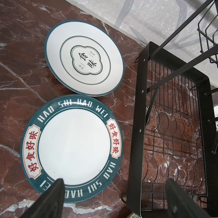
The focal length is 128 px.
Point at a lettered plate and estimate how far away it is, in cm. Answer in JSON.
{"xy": [73, 142], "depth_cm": 27.3}
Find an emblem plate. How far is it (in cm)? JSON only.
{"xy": [87, 59], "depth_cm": 33.9}
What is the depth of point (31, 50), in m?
0.288
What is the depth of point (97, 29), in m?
0.358
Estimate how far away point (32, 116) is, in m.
0.237
